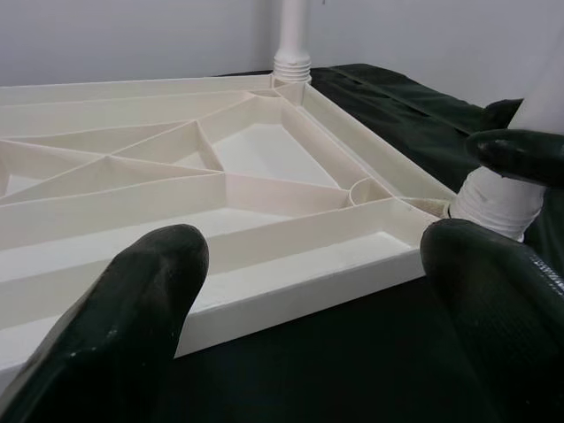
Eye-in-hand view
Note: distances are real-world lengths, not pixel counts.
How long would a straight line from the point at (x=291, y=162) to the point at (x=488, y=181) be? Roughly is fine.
18 cm

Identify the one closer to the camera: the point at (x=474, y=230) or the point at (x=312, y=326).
The point at (x=474, y=230) is closest.

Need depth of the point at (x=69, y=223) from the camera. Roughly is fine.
The camera is 25 cm from the point at (x=69, y=223).

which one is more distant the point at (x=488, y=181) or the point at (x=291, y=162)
The point at (x=291, y=162), it's more distant.

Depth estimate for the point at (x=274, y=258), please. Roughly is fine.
25 cm, roughly.

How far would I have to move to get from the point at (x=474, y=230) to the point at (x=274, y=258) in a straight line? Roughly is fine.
Roughly 17 cm in a straight line.

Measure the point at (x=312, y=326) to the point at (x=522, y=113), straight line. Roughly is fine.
About 19 cm.

